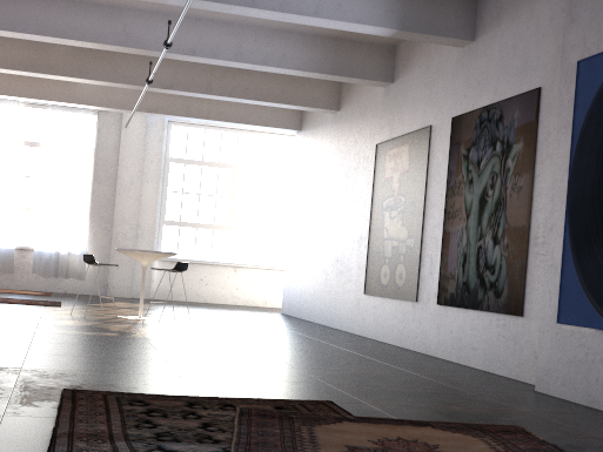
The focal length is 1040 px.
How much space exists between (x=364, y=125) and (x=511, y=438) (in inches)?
400

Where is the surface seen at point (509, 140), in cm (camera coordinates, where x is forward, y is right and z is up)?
(1005, 202, 84)

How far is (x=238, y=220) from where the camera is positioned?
2248cm

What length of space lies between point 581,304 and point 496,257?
2.28 m

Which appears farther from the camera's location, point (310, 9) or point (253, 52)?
point (253, 52)

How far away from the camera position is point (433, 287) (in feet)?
38.7

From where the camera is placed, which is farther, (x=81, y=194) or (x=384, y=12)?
(x=81, y=194)

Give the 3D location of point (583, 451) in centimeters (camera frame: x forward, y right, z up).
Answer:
(541, 150, -120)

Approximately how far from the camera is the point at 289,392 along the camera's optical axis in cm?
708

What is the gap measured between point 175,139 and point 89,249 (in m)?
2.93

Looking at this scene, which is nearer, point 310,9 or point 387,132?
point 310,9

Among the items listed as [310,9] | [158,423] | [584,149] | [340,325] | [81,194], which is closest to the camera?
[158,423]

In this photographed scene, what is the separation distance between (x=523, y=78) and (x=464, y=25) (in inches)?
62.4

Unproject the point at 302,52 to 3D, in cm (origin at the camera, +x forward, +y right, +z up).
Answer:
(1383, 2, 229)

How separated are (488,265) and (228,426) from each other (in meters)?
5.51

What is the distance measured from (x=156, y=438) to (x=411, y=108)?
902cm

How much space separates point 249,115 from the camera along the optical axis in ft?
64.0

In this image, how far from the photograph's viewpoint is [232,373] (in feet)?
26.3

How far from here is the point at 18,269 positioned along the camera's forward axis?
21.2 meters

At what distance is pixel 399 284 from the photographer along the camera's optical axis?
13007mm

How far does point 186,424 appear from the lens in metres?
5.24

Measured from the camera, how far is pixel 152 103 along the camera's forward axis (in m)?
19.1

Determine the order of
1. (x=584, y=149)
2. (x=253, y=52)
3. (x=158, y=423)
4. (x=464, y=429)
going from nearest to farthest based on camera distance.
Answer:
(x=158, y=423)
(x=464, y=429)
(x=584, y=149)
(x=253, y=52)
